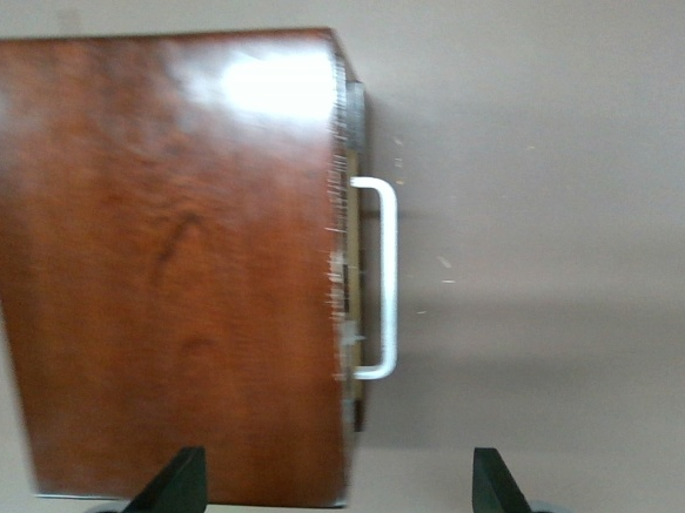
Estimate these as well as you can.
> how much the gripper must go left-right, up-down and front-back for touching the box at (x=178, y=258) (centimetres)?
12.4 centimeters to the left, 6.8 centimeters up, 16.0 centimeters forward.
